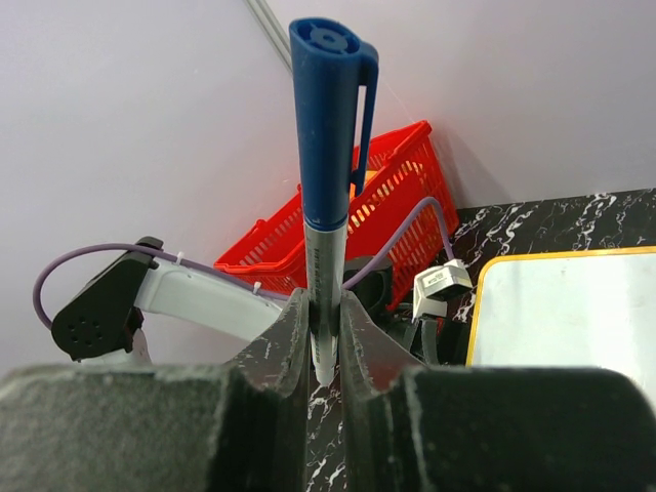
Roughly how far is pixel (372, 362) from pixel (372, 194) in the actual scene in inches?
About 25.1 inches.
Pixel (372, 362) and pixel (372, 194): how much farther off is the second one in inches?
About 24.5 inches.
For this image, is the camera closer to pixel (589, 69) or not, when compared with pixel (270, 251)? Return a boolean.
True
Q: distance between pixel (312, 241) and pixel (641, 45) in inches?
About 25.1 inches.
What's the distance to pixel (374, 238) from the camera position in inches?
About 28.1 inches.
